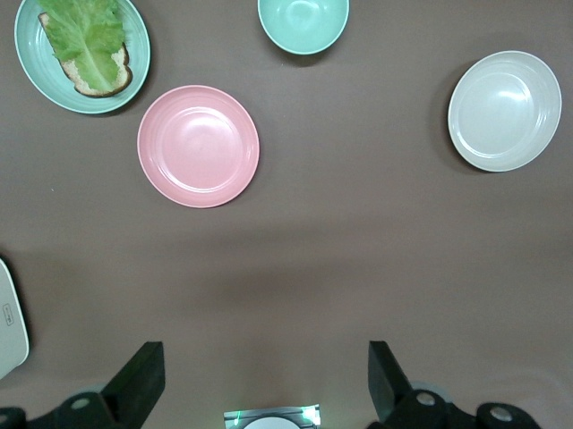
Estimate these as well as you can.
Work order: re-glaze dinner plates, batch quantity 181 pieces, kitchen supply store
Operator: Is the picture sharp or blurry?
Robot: Mostly sharp
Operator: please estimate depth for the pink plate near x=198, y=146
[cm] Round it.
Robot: Approx. 59 cm.
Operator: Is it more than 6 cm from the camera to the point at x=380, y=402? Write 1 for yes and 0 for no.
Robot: 1
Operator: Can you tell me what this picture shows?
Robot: A view down onto a grey-brown surface with several pieces of coloured dishware, a slice of bread topped with lettuce, and two dark gripper fingers at the bottom edge.
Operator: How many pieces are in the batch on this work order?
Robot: 181 pieces
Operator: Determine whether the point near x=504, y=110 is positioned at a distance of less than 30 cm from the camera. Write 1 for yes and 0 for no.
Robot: 0
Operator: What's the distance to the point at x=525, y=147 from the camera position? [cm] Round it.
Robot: Approx. 60 cm.
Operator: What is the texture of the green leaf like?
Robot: It looks crinkled, with ruffled edges and a pale rib.
